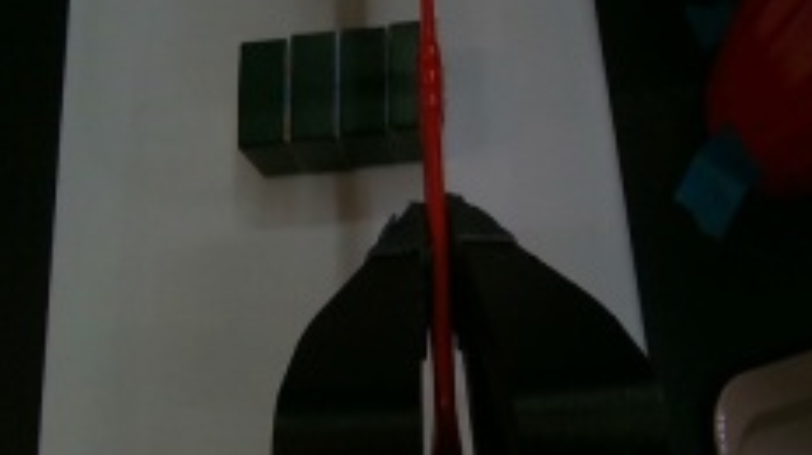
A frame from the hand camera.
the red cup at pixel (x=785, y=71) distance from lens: 18.1 cm
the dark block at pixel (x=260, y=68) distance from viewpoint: 23.1 cm
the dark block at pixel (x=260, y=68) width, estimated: 1.9 cm
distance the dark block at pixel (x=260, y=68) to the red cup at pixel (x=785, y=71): 19.5 cm
